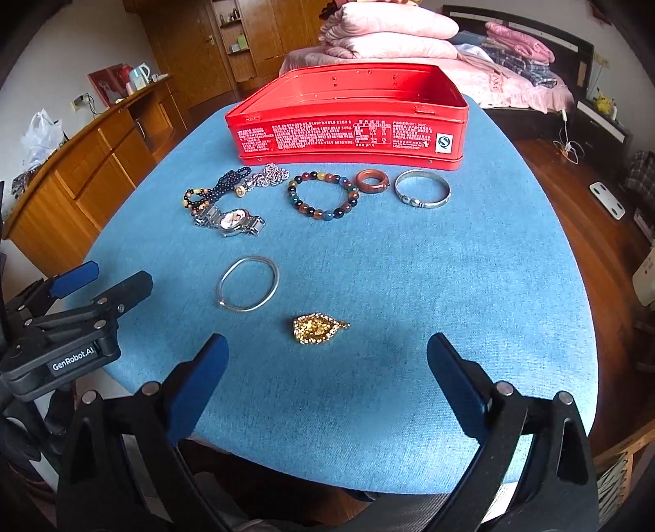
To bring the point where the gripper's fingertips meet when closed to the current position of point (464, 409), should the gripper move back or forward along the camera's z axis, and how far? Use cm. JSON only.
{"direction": "back", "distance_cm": 6.1}

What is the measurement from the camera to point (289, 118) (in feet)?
0.68

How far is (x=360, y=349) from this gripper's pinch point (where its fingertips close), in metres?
0.02

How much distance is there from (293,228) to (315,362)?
0.11 meters

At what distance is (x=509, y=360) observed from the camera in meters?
0.11

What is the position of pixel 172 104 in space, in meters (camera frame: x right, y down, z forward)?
(-1.348, -1.420, 1.516)

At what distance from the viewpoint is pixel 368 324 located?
0.14 metres

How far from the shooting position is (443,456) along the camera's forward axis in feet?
0.30

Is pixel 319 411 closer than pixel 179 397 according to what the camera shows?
No

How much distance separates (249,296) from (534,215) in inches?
9.79

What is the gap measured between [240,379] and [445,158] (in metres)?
0.24

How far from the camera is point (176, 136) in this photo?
1.39 meters

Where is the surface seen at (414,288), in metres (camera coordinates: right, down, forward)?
(0.053, 0.012, 0.149)

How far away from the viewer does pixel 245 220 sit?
0.662ft

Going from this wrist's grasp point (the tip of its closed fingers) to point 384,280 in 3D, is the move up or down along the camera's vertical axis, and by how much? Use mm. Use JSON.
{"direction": "up", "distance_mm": 29}

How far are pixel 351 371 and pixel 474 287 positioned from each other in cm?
9.3

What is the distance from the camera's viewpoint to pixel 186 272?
0.619 ft

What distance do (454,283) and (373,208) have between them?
8.7cm

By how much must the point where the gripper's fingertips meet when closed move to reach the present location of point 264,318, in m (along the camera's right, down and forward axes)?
(-0.042, -0.005, 0.025)

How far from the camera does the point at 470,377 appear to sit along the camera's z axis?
0.07 m

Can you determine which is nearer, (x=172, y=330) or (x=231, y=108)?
(x=172, y=330)

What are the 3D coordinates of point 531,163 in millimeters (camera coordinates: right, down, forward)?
(1174, -609, 1000)

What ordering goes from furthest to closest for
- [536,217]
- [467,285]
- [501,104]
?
[501,104]
[536,217]
[467,285]

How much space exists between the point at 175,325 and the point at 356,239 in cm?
15.0

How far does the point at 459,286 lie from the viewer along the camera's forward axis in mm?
144

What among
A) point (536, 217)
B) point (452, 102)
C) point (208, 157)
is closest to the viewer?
point (536, 217)
